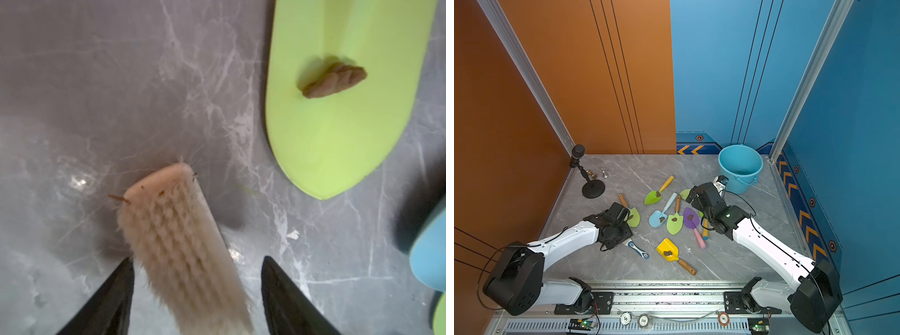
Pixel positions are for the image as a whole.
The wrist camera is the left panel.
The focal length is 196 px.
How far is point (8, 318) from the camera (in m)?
0.10
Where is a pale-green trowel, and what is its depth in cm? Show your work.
Location: (349, 106)
Edge pixels: (266, 79), (415, 96)
Size in the image = sqrt((415 - 266)^2 + (96 - 79)^2) = 150 px
Actual size ≈ 7.4 cm
Depth = focal length * actual size / size in the image = 196 * 7.4 / 150 = 9.7 cm
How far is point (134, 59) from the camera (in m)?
0.08
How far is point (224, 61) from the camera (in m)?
0.09
